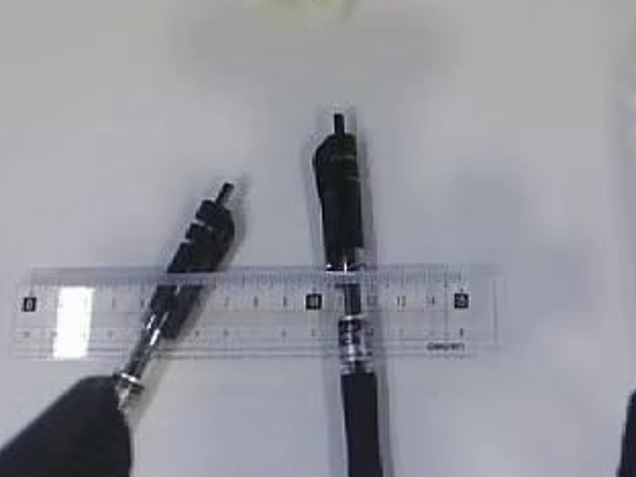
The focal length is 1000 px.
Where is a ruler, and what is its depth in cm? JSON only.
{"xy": [429, 310], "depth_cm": 34.1}
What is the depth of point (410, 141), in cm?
36.4
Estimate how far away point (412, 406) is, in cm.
33.7
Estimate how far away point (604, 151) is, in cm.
35.5
